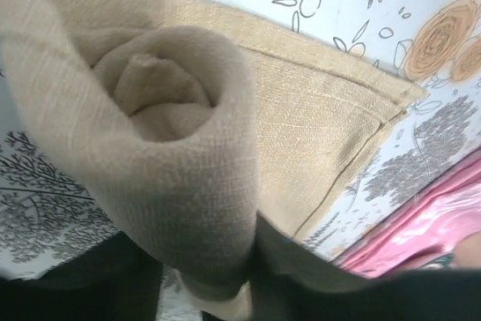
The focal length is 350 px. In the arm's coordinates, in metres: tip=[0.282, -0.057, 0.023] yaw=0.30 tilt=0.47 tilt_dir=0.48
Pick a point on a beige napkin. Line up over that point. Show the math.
Beige napkin: pixel (137, 100)
Going straight down, the gripper lands at: (194, 195)
Error right in the image ≈ -0.021 m
Error up in the image ≈ 0.064 m
Image right, in the arm's axes = (cos(yaw), sin(yaw)) = (cos(0.30), sin(0.30)) = (0.955, 0.296)
Image up, in the arm's axes = (-sin(yaw), cos(yaw)) = (-0.296, 0.955)
Move = error right * image right + error up * image up = -0.021 * (0.955, 0.296) + 0.064 * (-0.296, 0.955) = (-0.039, 0.055) m
Target = tip + move = (0.282, -0.057) + (-0.039, 0.055) = (0.243, -0.002) m
Distance to move = sqrt((-0.039)^2 + 0.055^2) = 0.067 m
Already lined up (within 0.02 m)? 0.067 >= 0.02, so no
